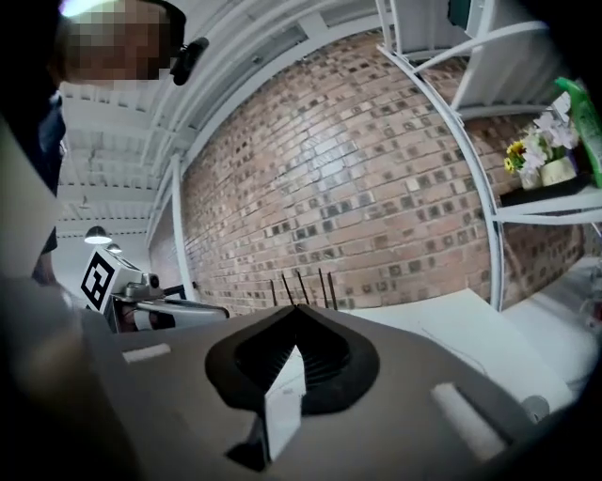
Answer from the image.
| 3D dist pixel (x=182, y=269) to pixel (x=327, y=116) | 1696 mm. |
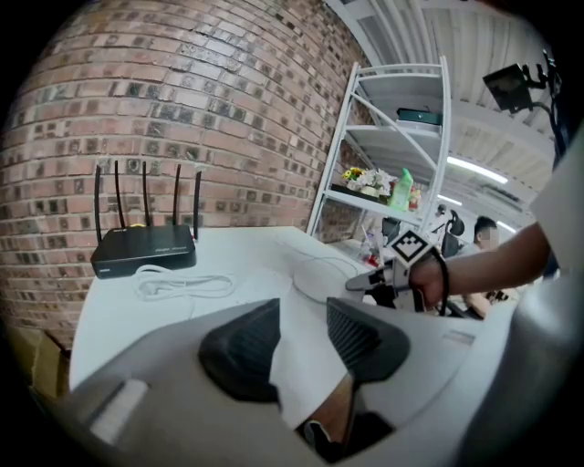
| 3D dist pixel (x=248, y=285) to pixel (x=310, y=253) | 300 mm. |
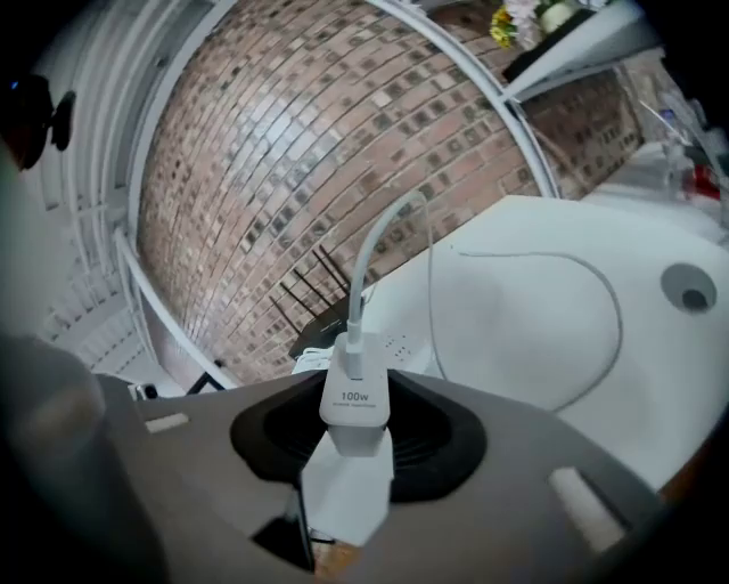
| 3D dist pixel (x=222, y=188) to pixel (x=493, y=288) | 929 mm. |
